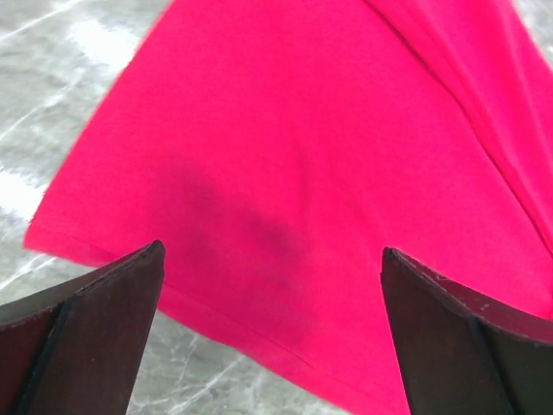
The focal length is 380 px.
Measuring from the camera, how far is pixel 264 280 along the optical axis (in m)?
0.26

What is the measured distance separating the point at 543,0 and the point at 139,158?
0.33 meters

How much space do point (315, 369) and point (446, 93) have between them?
0.744 ft

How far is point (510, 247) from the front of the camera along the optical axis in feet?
1.04

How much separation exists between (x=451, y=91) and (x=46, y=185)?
0.902 feet

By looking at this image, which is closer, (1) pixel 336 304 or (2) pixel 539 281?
(1) pixel 336 304

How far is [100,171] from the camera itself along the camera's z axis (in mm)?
215

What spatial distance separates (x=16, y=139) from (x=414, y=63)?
25.2 centimetres

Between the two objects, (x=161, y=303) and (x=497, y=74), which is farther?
(x=497, y=74)

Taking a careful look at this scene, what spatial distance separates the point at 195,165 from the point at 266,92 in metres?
0.06

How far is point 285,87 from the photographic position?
0.24 metres

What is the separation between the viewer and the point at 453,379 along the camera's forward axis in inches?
3.26

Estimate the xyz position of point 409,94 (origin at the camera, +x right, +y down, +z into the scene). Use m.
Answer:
(0.094, -0.080, 0.265)

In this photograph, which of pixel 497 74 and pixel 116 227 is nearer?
pixel 116 227

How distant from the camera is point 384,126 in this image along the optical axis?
0.864 feet

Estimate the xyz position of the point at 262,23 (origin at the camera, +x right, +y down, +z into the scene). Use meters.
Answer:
(-0.008, -0.110, 0.228)

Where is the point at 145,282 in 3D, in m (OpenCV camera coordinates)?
(-0.045, 0.026, 0.132)

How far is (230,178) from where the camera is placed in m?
0.24

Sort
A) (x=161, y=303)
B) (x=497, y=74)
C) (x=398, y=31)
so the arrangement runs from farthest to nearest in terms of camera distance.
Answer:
(x=497, y=74) → (x=398, y=31) → (x=161, y=303)

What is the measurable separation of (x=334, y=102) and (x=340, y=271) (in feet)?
0.39

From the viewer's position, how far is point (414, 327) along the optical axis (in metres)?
0.11

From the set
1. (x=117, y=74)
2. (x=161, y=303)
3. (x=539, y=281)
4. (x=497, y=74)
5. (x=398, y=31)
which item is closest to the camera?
(x=117, y=74)

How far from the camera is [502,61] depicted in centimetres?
27.8
